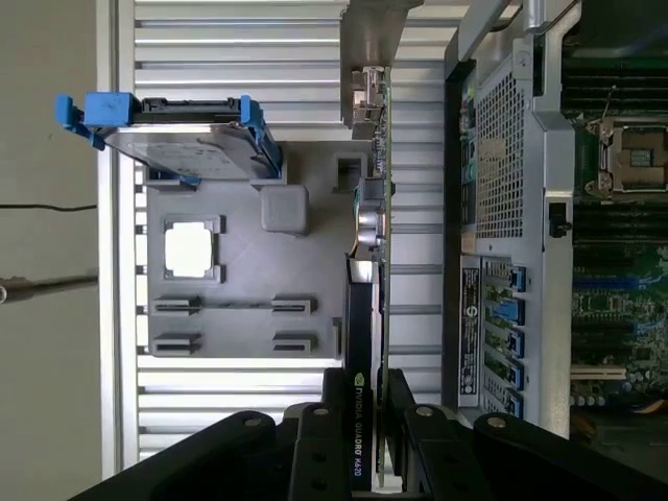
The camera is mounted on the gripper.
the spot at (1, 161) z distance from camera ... 125.8 centimetres
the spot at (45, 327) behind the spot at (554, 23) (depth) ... 101.0 centimetres
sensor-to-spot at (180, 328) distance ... 39.5 centimetres
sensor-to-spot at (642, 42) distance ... 35.2 centimetres
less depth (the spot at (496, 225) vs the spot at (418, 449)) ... the spot at (418, 449)
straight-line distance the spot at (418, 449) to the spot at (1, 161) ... 160.0 centimetres
